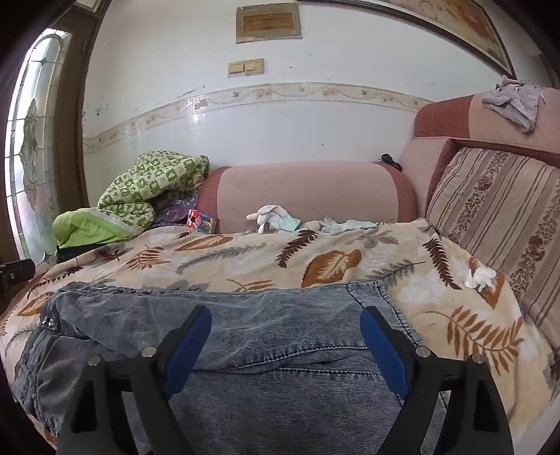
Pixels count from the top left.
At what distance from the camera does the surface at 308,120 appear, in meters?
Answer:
0.842
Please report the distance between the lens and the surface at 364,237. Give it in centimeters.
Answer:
56.1
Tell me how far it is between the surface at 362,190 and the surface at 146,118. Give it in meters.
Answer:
1.105
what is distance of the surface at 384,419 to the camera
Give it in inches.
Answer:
4.9
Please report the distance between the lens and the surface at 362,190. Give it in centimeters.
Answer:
68.4
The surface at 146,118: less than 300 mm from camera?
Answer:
no
